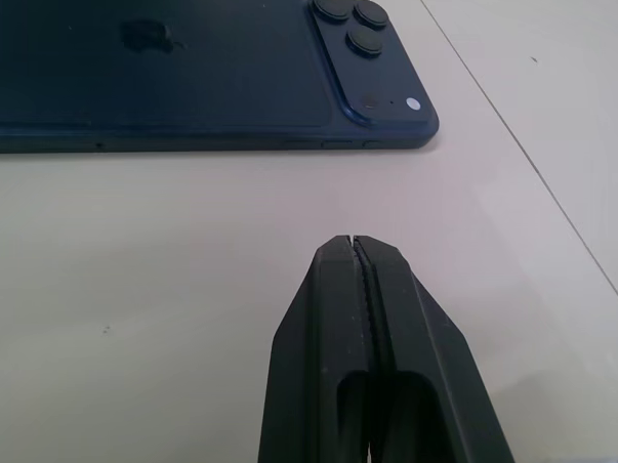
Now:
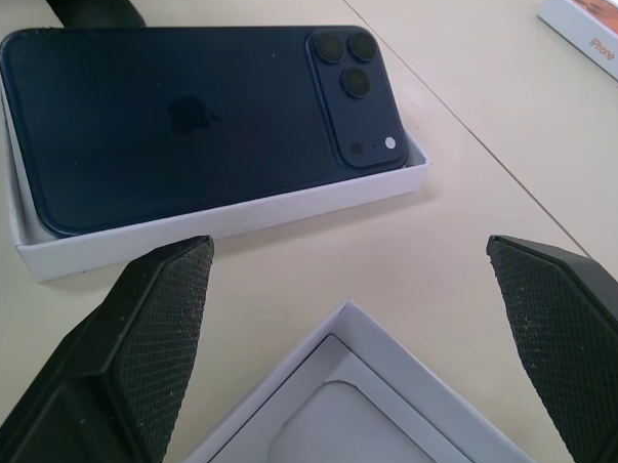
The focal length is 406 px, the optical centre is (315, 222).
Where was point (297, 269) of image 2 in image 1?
out of view
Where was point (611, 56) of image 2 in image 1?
out of view
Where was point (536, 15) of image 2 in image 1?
out of view
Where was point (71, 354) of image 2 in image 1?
on the gripper
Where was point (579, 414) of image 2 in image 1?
on the gripper
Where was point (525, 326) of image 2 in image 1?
on the gripper
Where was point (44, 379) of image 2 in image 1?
on the gripper
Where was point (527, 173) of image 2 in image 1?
out of view
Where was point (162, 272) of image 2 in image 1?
on the gripper
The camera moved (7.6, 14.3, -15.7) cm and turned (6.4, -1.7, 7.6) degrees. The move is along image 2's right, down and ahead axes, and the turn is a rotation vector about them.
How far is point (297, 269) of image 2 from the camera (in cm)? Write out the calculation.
In image 1: out of view, so can't triangulate
Depth by eye ≈ 18.3 cm
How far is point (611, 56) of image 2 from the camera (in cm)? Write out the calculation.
In image 1: out of view, so can't triangulate
Depth by eye ≈ 38.4 cm
